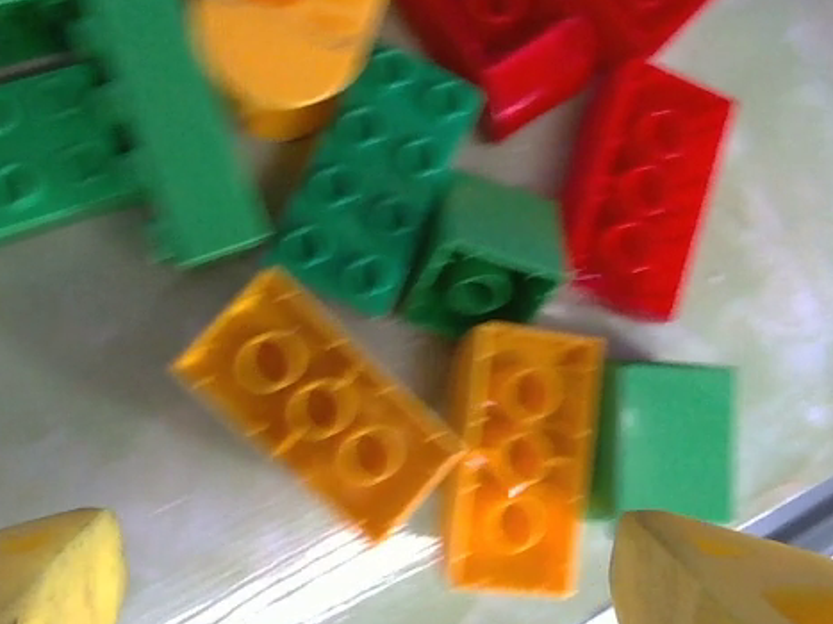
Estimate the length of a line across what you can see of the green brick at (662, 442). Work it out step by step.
Real size: about 3.4 cm
Edge pixels: (598, 440), (736, 445)
Size in pixels = sqrt((736 - 598)^2 + (445 - 440)^2) = 138 px
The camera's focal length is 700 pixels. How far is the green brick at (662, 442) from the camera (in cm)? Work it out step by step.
Distance from the camera = focal length * real size / size in pixels = 700 * 3.4 / 138 = 17.2 cm
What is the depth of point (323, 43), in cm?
15.8
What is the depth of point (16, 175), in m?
0.154
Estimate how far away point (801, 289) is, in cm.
21.3
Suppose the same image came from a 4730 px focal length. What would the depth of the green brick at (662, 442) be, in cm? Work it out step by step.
Distance from the camera = focal length * real size / size in pixels = 4730 * 3.4 / 138 = 116.5 cm
